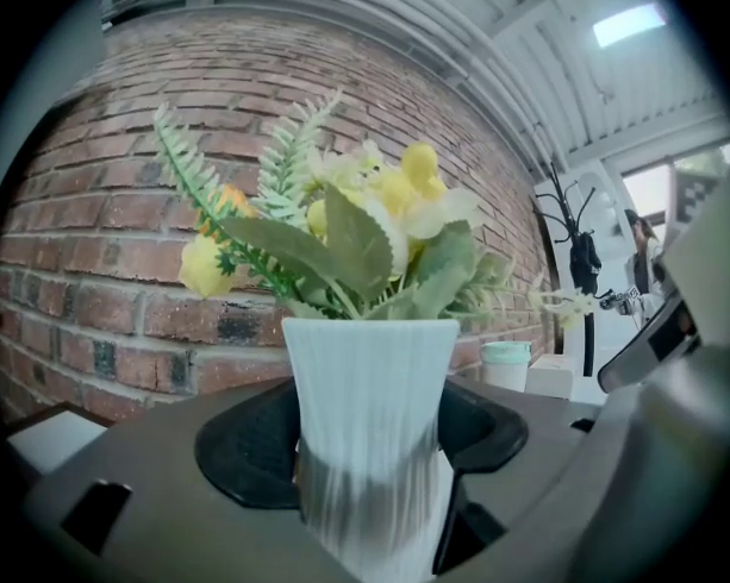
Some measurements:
* **measured depth of the vase seen at [366, 371]:** 5 cm.
* **measured depth of the spot at pixel [228, 314]:** 16 cm.
* **measured depth of the spot at pixel [526, 261]:** 62 cm.
* **measured depth of the spot at pixel [500, 162]:** 75 cm.
* **measured depth of the spot at pixel [498, 171]:** 66 cm.
* **measured depth of the spot at pixel [226, 306]:** 16 cm.
